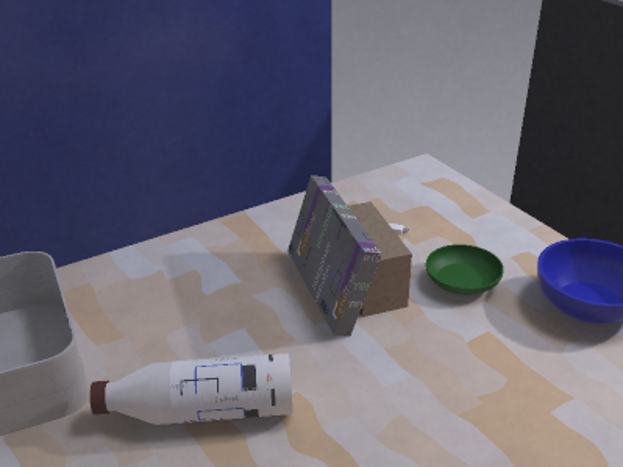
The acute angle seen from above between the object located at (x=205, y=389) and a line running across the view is 5 deg.
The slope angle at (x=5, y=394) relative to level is 90 deg.
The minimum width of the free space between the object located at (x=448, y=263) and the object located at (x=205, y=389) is 216 mm.
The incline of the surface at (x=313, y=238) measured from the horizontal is 72 deg.
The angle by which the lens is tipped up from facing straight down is 58 deg.
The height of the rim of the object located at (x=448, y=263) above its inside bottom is 18 mm.
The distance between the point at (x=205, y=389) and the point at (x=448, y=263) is 364 mm.
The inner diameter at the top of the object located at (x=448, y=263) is 86 mm.
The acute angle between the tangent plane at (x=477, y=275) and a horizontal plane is 2 deg.
